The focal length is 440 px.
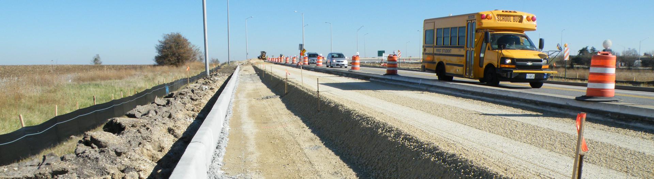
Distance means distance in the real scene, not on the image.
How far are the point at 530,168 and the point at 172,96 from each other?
14674 millimetres

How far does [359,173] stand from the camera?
20.4 feet

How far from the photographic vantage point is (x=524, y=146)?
600cm

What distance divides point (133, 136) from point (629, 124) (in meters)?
8.57

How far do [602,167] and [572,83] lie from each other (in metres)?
15.7

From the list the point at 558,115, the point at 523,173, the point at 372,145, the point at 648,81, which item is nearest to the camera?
the point at 523,173

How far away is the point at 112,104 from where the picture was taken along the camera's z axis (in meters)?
12.8

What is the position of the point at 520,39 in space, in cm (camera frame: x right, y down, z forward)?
(658, -169, 1502)

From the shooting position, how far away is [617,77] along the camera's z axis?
1176 inches

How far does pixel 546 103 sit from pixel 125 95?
21.7 meters

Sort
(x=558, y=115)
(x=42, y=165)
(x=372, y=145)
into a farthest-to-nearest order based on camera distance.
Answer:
1. (x=558, y=115)
2. (x=372, y=145)
3. (x=42, y=165)

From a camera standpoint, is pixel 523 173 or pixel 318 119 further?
pixel 318 119

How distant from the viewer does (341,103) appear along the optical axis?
35.4ft

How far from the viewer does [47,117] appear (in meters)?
14.4

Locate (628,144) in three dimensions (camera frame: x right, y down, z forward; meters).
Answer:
(4.07, 0.74, 5.96)

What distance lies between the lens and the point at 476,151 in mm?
5605

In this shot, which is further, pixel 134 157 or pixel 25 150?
pixel 25 150

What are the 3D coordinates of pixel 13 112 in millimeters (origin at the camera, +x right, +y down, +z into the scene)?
(-10136, 738, 14266)

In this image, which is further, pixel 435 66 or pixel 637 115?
pixel 435 66

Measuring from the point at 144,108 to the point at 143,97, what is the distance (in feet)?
14.6

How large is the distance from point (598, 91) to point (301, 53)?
31.9 meters

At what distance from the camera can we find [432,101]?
37.7 feet

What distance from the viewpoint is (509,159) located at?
5277mm
